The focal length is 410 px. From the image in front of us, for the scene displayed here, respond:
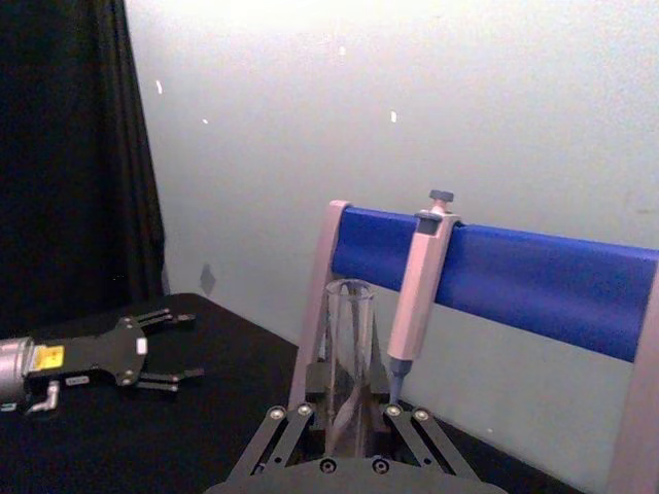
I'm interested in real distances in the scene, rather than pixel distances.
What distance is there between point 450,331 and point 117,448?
39.4 centimetres

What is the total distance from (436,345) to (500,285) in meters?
0.213

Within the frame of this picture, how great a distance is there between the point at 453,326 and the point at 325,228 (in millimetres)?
190

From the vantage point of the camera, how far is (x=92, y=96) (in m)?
0.882

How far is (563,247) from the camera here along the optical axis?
268 mm

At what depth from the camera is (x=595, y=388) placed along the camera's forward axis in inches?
14.62

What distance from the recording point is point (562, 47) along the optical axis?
0.342 meters

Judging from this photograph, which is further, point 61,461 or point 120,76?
point 120,76

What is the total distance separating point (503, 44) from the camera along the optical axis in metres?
0.375

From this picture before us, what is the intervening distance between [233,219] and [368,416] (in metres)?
0.653

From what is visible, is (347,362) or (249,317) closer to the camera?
(347,362)

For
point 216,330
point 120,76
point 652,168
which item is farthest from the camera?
point 120,76

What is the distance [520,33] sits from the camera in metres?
0.363

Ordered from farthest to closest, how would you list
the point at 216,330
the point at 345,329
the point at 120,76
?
the point at 120,76
the point at 216,330
the point at 345,329

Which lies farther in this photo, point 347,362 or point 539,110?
point 539,110

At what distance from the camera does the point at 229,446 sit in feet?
1.472

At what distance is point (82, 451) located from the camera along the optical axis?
43.7cm

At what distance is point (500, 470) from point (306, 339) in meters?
0.242

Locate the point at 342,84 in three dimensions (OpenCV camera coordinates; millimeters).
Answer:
(19, -208, 518)

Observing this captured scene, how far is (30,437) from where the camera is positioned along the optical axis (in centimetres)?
45.5

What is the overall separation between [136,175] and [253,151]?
1.306ft

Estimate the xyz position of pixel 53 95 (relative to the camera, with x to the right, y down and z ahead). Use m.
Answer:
(-0.569, -0.316, 0.834)

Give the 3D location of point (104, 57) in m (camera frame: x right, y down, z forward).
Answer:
(-0.486, -0.416, 0.876)
